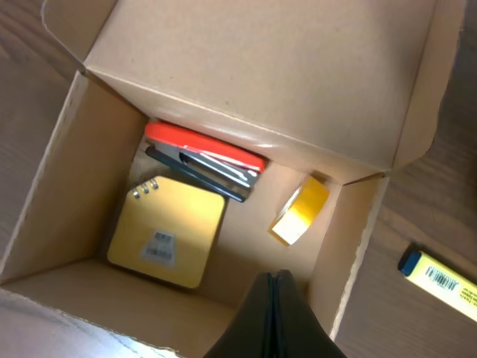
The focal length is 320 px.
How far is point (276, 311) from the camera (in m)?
0.07
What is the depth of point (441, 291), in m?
0.26
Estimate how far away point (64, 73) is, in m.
0.29
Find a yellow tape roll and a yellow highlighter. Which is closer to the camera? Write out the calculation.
Yellow tape roll: pixel (304, 205), depth ≈ 23.4 cm
Yellow highlighter: pixel (434, 277), depth ≈ 26.0 cm
Compare the depths: 23.4 < 26.0
Closer to the camera: yellow tape roll
